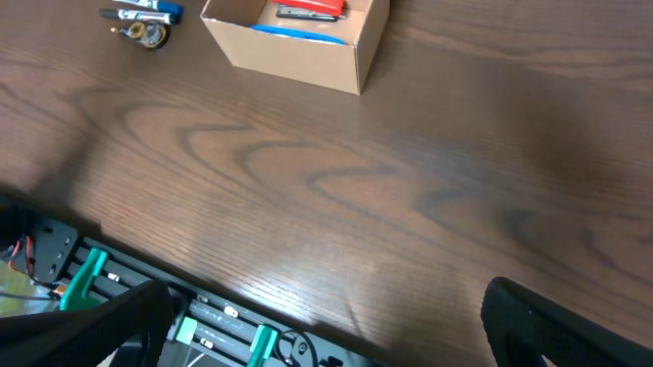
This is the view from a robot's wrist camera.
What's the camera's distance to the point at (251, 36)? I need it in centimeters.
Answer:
38 cm from the camera.
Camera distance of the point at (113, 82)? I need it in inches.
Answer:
Estimated at 20 in.
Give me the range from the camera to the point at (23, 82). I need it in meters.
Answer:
Roughly 0.53 m from the viewpoint.
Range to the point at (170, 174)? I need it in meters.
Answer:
The camera is 0.44 m from the point at (170, 174).
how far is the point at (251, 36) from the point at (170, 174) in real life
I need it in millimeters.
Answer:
About 209 mm apart.
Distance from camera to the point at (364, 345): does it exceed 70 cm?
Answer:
no
